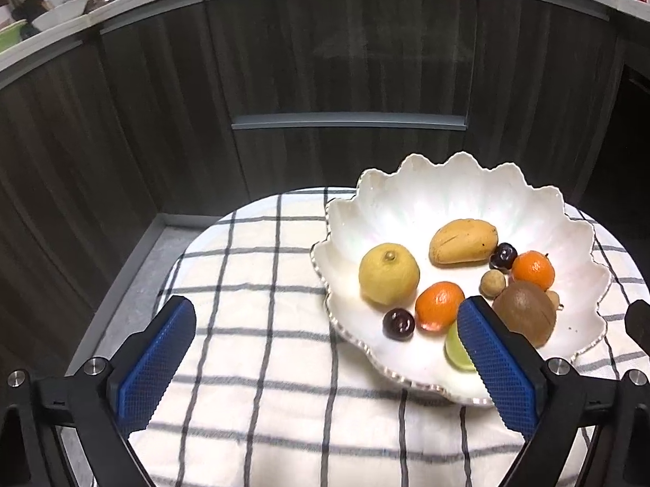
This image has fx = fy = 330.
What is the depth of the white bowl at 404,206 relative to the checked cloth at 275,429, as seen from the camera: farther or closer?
farther
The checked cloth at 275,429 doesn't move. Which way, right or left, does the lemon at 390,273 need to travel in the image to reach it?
left
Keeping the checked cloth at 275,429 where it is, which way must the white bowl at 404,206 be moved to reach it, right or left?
left
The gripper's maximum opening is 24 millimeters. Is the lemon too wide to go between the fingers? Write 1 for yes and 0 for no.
1
